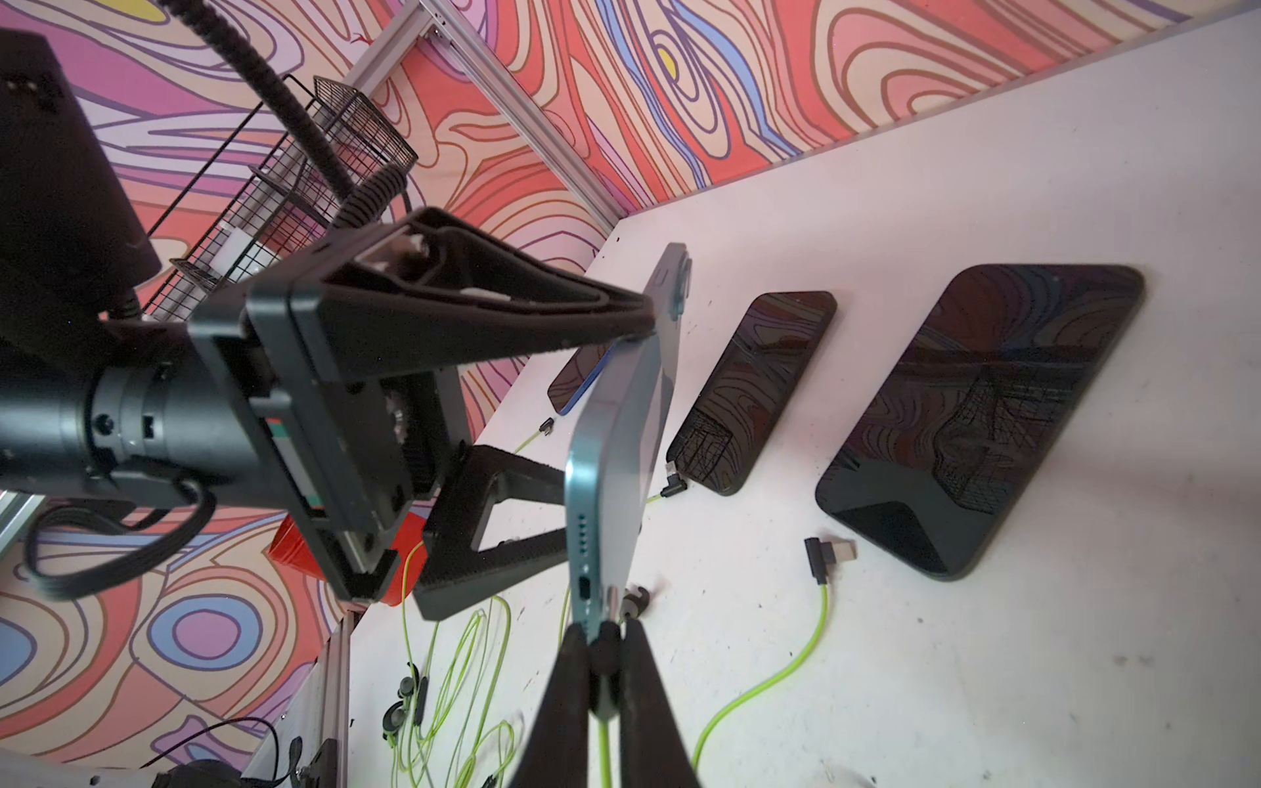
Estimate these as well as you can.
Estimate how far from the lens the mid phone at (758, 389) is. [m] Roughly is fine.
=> 0.30 m
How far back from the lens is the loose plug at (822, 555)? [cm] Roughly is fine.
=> 22 cm
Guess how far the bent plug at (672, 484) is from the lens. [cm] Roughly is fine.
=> 32 cm
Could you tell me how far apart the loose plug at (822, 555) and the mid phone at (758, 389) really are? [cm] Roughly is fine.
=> 12 cm
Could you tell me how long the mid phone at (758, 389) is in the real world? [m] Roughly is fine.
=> 0.15 m
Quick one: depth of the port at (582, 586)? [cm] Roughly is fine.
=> 9 cm
